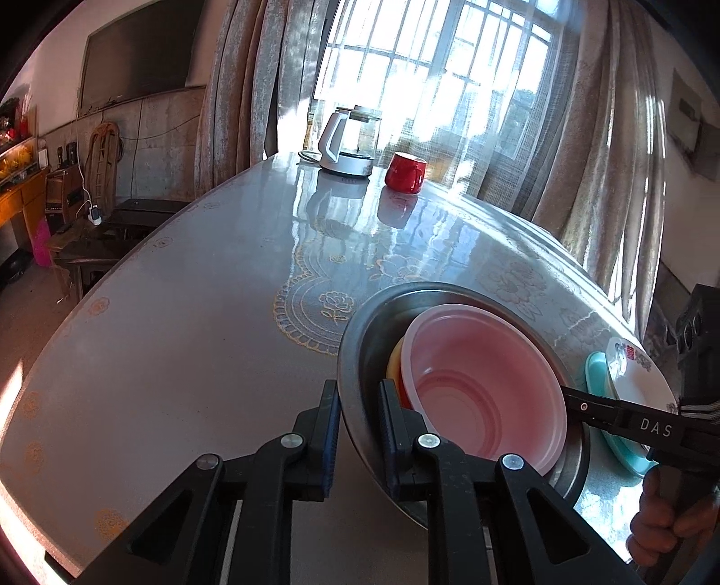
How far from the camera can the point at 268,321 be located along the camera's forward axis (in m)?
0.219

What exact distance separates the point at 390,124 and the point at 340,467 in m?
1.175

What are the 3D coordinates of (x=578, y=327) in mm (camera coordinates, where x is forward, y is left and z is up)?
(348, -362, -21)

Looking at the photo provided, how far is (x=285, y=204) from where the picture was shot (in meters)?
0.406

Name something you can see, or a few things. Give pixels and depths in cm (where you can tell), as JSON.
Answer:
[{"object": "lace-patterned table", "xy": [203, 338]}, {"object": "yellow bowl", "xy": [393, 365], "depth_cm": 13.1}, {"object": "steel bowl", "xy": [356, 342], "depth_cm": 13.8}, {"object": "pink bowl", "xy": [486, 392], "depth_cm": 16.9}, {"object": "red mug", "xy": [405, 173], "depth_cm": 56.1}, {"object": "glass kettle", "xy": [349, 144]}]

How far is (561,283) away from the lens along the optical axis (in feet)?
1.531

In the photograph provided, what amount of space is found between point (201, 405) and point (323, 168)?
0.641 metres

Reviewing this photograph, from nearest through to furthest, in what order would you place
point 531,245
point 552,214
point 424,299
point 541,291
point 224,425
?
point 224,425 → point 424,299 → point 541,291 → point 531,245 → point 552,214

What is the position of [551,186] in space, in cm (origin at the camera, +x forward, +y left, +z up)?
(83.6, -79.0, 52.5)

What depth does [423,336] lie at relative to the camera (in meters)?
0.155

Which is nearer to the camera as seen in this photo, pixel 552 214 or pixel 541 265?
pixel 541 265

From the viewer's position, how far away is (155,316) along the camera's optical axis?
0.627 ft

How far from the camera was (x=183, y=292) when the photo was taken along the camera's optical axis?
0.720 ft

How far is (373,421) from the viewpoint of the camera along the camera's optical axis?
109 mm

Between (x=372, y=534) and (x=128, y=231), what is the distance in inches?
57.87

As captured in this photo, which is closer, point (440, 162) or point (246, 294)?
point (246, 294)

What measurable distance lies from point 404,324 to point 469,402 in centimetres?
6.9

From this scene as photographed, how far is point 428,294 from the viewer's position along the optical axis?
18.2 centimetres
